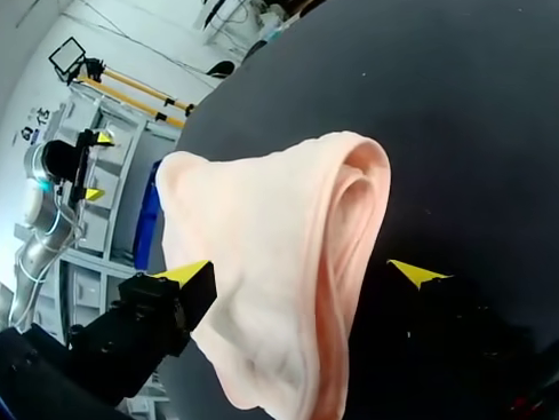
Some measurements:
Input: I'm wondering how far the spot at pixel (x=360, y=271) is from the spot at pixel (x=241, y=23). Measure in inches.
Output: Roughly 119.0 inches.
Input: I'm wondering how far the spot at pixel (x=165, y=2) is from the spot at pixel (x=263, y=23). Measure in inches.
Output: Roughly 49.5 inches.
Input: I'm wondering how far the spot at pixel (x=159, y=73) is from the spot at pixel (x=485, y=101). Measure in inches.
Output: Roughly 100.4 inches.
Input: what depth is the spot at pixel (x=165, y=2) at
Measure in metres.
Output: It's roughly 1.746 metres from the lens.
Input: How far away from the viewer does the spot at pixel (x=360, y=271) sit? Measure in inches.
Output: It's 4.2 inches away.
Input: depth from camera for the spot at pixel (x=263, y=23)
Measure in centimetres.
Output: Approximately 220.2 centimetres.
